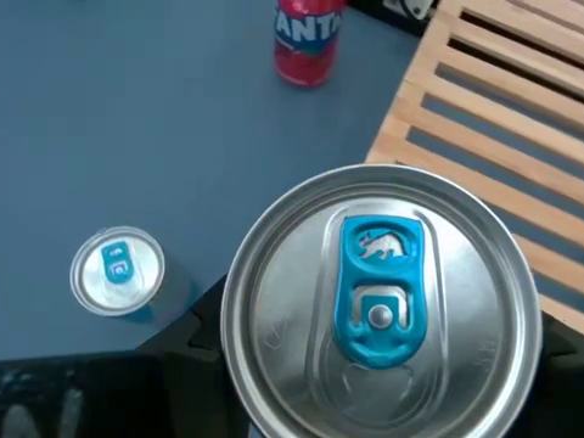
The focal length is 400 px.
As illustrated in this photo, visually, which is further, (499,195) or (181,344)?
(499,195)

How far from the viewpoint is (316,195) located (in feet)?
0.273

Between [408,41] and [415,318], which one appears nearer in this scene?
[415,318]

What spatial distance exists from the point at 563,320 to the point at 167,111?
37.5cm

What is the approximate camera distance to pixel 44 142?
1.275ft

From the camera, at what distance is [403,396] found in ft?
0.233

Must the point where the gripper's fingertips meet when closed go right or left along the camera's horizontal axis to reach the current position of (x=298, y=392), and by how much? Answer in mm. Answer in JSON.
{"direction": "left", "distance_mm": 18}

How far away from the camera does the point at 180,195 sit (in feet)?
1.244

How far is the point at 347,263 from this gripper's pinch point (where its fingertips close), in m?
0.034

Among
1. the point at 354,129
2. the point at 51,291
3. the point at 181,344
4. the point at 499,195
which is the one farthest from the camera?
the point at 354,129

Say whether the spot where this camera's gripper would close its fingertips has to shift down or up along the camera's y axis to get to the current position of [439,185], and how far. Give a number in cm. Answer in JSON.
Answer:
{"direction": "up", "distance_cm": 2.6}

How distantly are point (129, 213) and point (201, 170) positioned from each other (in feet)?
0.247

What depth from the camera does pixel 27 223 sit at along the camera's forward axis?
36.5cm

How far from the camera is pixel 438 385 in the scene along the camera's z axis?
2.75 inches

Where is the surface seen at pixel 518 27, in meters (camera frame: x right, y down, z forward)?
(0.148, -0.125, 0.244)

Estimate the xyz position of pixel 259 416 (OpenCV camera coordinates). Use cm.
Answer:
(-0.6, 3.5, 6.9)

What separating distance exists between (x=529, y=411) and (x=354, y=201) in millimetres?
50

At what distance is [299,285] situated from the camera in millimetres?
79

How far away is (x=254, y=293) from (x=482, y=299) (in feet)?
0.145

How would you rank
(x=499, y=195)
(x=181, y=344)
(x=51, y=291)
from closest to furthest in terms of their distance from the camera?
(x=181, y=344), (x=499, y=195), (x=51, y=291)

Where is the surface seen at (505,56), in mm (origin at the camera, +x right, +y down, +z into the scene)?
(135, -103, 238)

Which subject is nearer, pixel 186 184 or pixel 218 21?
pixel 186 184

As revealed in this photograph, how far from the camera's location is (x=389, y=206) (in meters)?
0.082

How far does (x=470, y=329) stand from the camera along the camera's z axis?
0.235 ft

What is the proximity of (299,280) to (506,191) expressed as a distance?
178 millimetres

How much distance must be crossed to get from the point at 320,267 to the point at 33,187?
382 mm

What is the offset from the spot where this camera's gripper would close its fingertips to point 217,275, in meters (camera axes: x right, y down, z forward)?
(-0.086, 0.032, 0.250)
